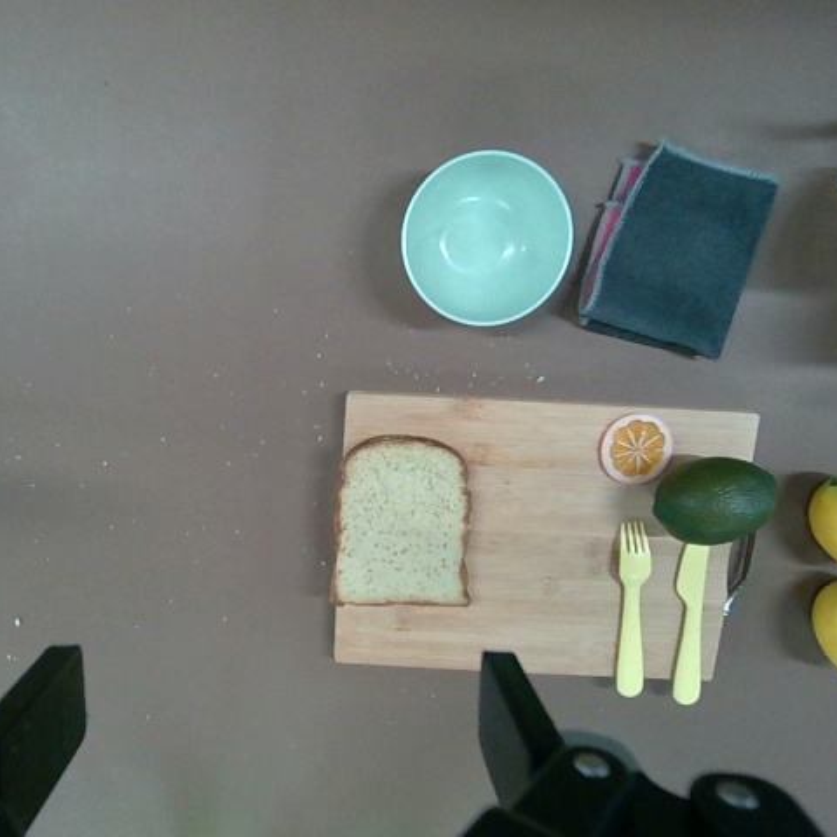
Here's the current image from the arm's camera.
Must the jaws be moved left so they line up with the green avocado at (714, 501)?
nope
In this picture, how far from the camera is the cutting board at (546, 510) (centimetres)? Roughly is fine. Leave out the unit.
55
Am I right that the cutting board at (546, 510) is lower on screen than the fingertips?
nope
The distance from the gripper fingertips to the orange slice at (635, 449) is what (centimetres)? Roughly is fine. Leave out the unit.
45
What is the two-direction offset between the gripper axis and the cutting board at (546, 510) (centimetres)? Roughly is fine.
right by 19, then down by 6
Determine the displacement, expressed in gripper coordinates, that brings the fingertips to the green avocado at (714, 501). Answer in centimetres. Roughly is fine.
right by 29, then down by 4, then forward by 32
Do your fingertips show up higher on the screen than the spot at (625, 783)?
yep
